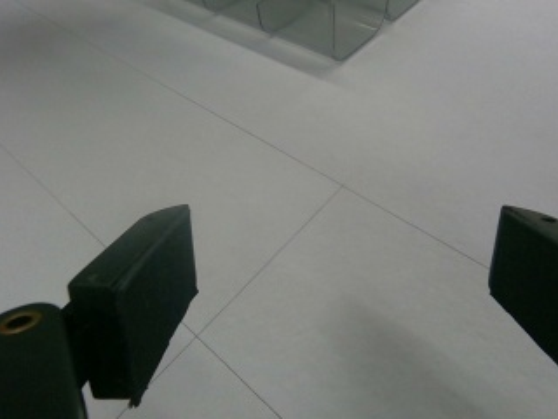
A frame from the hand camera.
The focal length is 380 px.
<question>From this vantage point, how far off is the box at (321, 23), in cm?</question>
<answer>27.0 cm.</answer>
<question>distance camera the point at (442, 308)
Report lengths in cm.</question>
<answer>Estimated at 14.2 cm.</answer>
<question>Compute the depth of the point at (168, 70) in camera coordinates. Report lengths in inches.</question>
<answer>Close to 10.1 in.</answer>
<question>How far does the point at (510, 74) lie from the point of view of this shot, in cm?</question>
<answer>Close to 21.6 cm.</answer>
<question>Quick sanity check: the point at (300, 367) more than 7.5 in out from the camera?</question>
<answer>No</answer>
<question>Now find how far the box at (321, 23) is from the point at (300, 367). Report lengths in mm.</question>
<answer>234 mm</answer>
